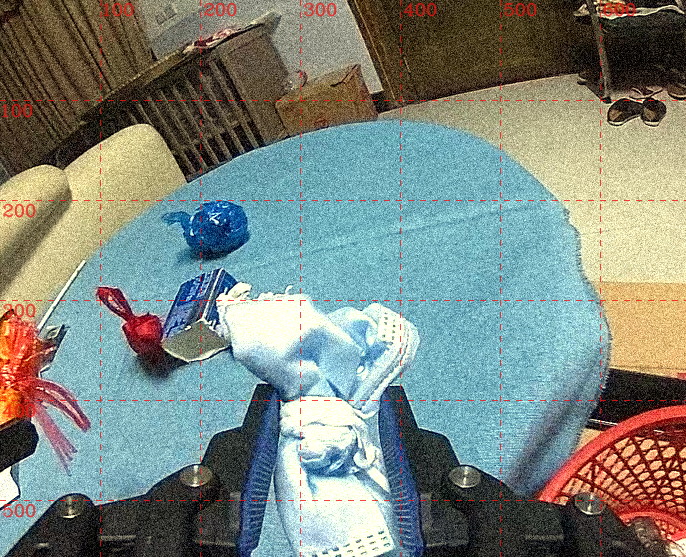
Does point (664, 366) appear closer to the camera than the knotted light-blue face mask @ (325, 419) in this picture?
no
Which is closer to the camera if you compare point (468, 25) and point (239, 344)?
point (239, 344)
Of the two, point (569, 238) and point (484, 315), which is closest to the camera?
point (484, 315)
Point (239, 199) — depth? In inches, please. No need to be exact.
26 inches
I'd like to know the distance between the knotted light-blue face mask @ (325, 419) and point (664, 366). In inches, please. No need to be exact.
18 inches
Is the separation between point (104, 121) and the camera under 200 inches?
yes
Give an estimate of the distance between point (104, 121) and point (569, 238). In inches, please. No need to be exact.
106 inches
